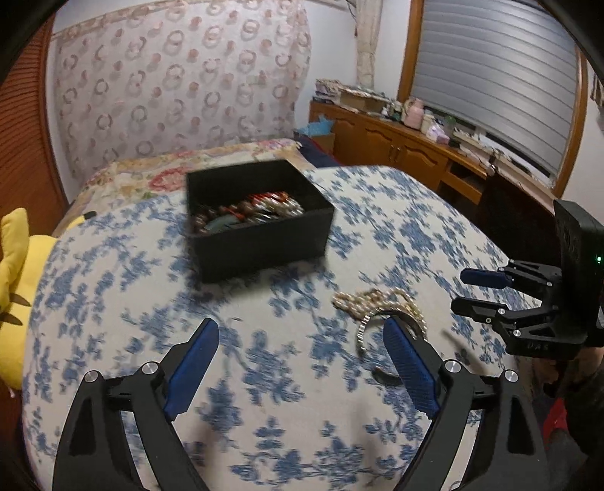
| estimated depth of the wooden cabinet at (400, 151) | 132.7 cm. |
| sensor-to-point at (280, 392) distance | 14.0 cm. |
| the blue-flowered tablecloth at (113, 287) depth from viewpoint | 17.7 cm. |
| closer to camera (the flowered cover at (159, 166) vs the point at (473, 283)) | The point at (473, 283). |
| the black open box at (261, 241) to the wooden cabinet at (400, 151) dist | 149.6 cm. |
| real distance the blue-flowered tablecloth at (113, 287) to the point at (397, 212) | 38.1 cm. |
